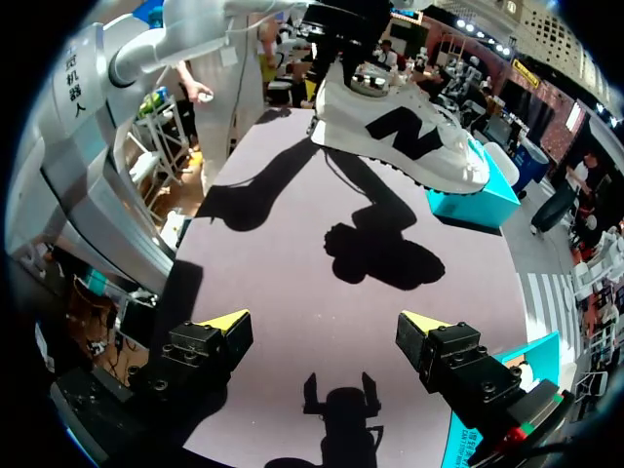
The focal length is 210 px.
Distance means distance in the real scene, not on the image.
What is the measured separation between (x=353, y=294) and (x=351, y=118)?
310 millimetres

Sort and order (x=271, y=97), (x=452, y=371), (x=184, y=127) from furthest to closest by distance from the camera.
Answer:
(x=271, y=97) > (x=184, y=127) > (x=452, y=371)

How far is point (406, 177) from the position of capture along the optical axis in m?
0.611

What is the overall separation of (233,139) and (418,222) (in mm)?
1030

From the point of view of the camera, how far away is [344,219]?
49.0 centimetres

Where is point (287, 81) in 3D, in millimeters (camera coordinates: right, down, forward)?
(-589, -2412, 2408)

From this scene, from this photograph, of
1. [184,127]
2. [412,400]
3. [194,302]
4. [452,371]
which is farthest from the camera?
[184,127]

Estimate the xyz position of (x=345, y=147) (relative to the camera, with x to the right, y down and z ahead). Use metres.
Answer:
(0.026, -0.122, 0.253)

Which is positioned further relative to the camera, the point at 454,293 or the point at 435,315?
the point at 454,293

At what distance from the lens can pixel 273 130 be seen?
70.5 centimetres

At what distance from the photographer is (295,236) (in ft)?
1.482

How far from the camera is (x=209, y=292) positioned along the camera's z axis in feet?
1.178

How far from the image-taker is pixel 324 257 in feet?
1.412

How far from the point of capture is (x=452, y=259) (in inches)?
18.00

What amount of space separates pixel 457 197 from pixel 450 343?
20.63 inches

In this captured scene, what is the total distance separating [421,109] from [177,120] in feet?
7.622

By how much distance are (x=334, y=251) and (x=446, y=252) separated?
0.964 feet

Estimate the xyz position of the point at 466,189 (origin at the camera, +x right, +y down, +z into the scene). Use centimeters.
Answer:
(19.7, -7.0, 23.3)

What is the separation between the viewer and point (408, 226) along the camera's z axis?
1.636ft

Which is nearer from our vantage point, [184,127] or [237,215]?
[237,215]

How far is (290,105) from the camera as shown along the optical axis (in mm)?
2330

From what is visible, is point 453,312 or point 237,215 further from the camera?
point 237,215

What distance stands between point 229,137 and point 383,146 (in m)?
0.991
